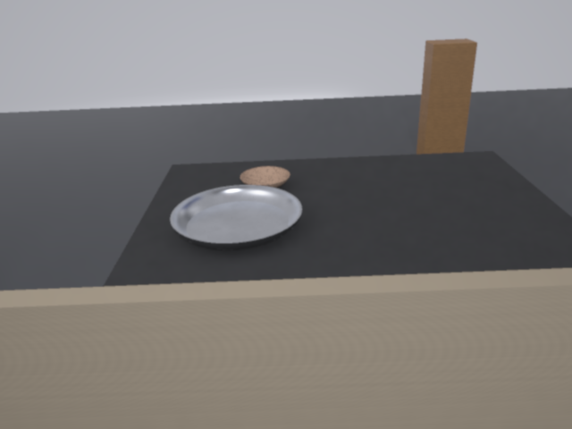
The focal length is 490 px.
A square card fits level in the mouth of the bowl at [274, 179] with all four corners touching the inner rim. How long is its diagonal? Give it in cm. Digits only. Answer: 10.3
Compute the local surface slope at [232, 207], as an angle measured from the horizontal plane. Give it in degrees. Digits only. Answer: 0
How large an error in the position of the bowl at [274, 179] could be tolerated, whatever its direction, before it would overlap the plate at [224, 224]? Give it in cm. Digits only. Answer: 0.9
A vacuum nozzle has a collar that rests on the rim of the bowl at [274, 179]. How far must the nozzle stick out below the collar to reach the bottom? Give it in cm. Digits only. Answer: 2.7
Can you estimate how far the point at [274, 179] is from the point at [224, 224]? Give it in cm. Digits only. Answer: 22.5
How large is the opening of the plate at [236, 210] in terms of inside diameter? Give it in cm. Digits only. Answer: 22.9
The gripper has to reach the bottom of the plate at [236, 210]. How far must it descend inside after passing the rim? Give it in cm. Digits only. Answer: 2.5
